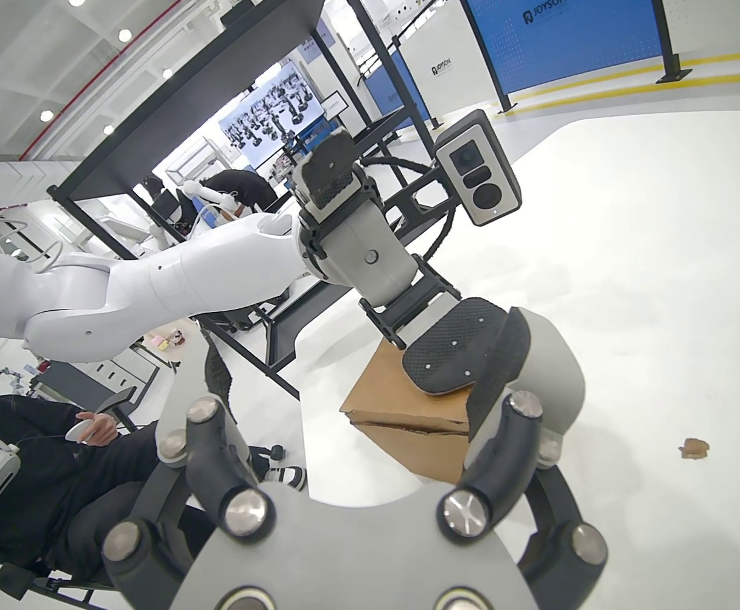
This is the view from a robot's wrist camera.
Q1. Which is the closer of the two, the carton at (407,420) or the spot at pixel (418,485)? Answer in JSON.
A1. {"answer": "carton at (407,420)"}

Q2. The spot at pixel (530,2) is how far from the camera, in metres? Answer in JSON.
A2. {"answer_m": 1.760}

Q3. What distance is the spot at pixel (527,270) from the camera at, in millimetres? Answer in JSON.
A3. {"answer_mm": 297}

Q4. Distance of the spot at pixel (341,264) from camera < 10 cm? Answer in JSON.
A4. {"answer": false}

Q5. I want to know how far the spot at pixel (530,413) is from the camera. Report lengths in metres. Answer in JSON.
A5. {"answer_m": 0.072}

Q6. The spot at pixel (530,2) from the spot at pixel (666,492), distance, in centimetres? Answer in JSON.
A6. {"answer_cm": 285.8}

